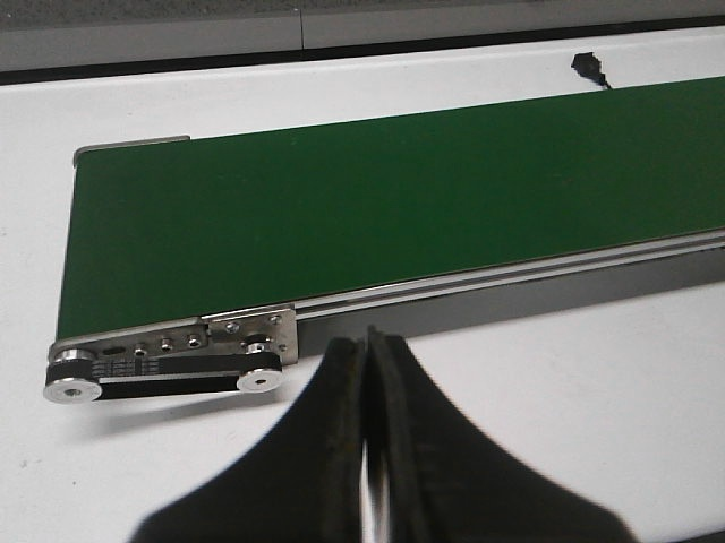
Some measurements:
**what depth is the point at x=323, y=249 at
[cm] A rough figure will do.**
35

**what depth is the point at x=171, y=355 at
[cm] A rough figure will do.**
32

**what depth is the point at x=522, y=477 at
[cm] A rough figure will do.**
7

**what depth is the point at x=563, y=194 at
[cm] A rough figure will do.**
38

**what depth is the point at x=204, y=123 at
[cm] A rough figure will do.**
52

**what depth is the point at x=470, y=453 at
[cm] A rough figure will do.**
7

